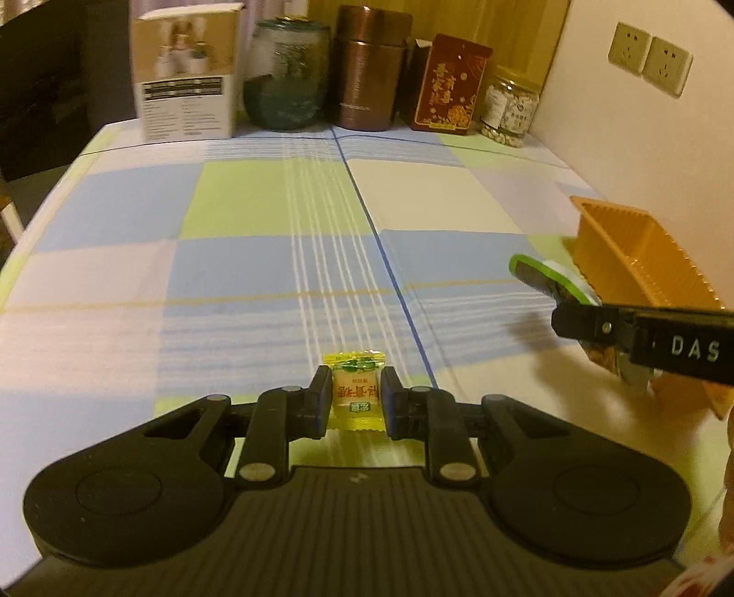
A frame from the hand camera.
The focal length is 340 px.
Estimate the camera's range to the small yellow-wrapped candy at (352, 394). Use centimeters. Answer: 14.6 cm.
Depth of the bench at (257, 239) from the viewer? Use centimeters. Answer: 28.2 cm.
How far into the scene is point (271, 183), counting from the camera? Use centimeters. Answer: 34.4 cm.
